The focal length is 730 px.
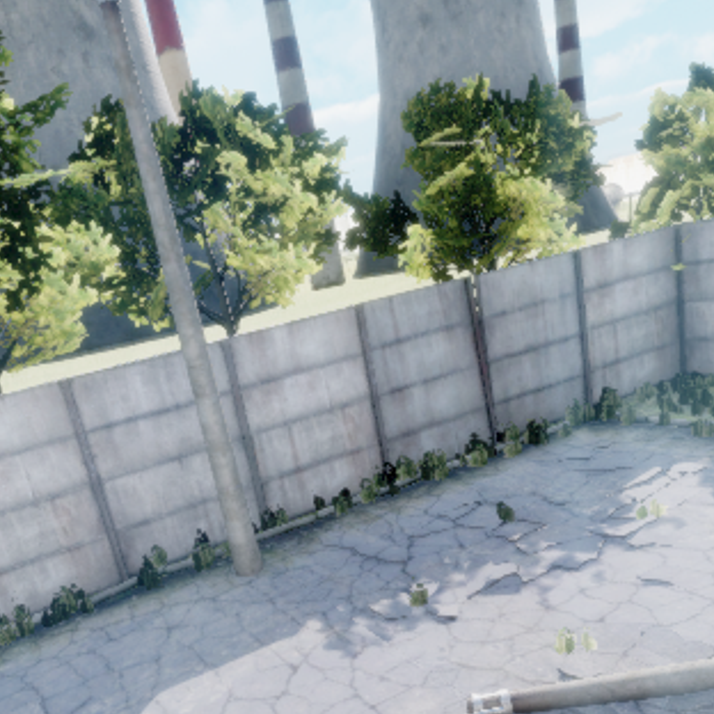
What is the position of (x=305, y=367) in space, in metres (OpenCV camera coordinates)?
(-1.03, 0.29, 14.29)

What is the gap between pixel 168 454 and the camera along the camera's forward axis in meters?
12.9

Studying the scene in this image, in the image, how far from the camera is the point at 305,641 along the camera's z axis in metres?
9.32

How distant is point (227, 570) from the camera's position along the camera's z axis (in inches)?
480

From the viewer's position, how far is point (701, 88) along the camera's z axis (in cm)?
1926

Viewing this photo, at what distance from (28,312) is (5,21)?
73073 millimetres

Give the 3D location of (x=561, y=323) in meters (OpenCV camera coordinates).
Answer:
(4.62, -0.58, 17.60)

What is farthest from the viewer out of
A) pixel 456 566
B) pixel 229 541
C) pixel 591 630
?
pixel 229 541

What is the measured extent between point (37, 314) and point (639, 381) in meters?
13.6

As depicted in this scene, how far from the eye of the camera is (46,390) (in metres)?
11.8

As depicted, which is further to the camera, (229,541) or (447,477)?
(447,477)

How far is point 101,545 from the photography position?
1225cm

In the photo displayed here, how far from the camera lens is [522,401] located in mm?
17116

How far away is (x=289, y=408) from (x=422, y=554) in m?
4.14

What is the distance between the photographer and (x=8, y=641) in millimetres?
10752

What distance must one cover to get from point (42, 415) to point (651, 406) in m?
13.3

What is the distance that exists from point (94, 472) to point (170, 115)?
78726 millimetres

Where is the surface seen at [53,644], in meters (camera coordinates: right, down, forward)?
(-4.73, 4.45, 10.46)

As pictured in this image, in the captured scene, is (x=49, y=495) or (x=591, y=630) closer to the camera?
(x=591, y=630)

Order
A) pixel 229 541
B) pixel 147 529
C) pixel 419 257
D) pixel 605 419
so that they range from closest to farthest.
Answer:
1. pixel 229 541
2. pixel 147 529
3. pixel 605 419
4. pixel 419 257

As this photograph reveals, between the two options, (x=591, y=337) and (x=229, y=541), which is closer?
(x=229, y=541)

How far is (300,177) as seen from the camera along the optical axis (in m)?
20.9

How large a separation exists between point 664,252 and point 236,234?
1049 centimetres
